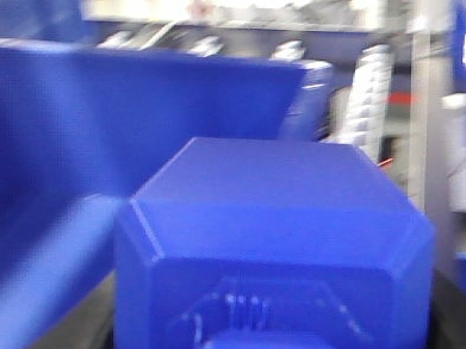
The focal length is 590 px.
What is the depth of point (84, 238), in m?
0.58
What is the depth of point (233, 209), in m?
0.09
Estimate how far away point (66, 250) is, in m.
0.56
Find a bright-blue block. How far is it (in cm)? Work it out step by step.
Pixel: (259, 240)
Edge pixels: (118, 294), (428, 294)
Apparent size = 428 - 118 = 310 px
True size ~ 4.7 cm
Depth = focal length * true size / apparent size = 590 * 4.7 / 310 = 8.9 cm
